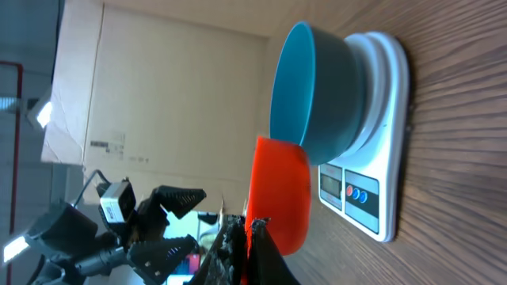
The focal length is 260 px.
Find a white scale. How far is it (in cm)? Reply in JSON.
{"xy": [358, 177], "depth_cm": 28.4}
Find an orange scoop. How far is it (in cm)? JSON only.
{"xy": [279, 197], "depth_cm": 11.3}
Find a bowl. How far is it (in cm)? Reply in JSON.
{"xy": [318, 97], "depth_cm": 22.1}
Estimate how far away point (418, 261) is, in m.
0.218
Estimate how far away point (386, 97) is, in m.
0.243
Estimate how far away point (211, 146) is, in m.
1.114
